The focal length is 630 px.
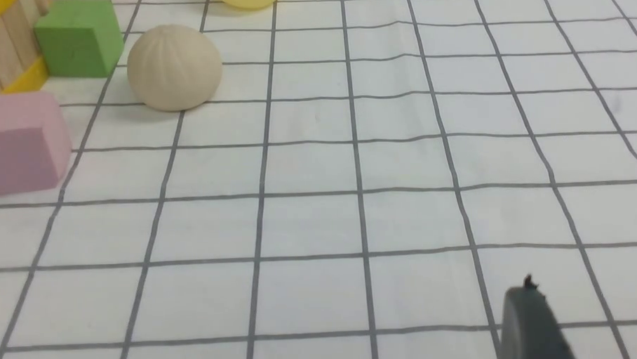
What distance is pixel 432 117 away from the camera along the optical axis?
0.35 meters

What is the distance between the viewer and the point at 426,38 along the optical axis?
1.355ft

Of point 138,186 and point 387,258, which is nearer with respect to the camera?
point 387,258

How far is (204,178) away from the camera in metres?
0.32

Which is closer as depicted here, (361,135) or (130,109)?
(361,135)

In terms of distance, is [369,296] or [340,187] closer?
[369,296]

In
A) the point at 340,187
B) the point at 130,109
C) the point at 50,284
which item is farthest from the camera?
the point at 130,109

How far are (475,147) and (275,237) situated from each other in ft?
0.39

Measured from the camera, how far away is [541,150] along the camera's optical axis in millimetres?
328

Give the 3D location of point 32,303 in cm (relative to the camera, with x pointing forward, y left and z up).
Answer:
(27.0, 11.8, -5.1)

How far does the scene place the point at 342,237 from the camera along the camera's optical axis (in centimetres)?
28.9

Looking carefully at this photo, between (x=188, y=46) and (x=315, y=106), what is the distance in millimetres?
77

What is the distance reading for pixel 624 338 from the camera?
24.5 centimetres

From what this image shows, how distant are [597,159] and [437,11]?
170 mm

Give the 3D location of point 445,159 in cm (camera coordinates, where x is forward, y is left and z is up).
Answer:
(32.6, -6.5, 1.0)

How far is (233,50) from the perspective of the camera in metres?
0.41

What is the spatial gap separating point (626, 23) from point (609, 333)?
254 millimetres

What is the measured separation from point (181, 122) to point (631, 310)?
24.2cm

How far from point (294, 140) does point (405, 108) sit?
67mm

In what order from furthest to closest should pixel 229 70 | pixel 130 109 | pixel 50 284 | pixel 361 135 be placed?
pixel 229 70, pixel 130 109, pixel 361 135, pixel 50 284

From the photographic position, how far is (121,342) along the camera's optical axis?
0.834 feet

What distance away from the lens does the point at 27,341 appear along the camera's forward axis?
25.7cm

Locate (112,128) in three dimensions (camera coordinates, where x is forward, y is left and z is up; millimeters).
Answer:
(355, 113, 28)
